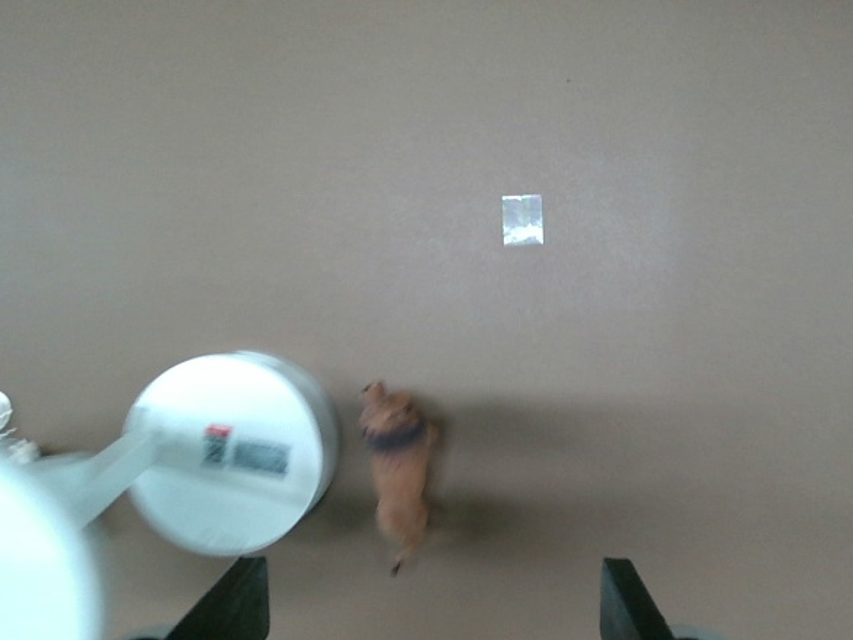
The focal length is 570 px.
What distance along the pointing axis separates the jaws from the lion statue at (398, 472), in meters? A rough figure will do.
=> 0.14 meters or so.
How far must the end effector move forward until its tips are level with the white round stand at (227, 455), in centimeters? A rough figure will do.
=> 17 centimeters more.
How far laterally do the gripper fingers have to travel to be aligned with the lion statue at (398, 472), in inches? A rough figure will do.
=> Looks like 1 inch left.
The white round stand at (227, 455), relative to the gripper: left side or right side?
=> I'm going with left.
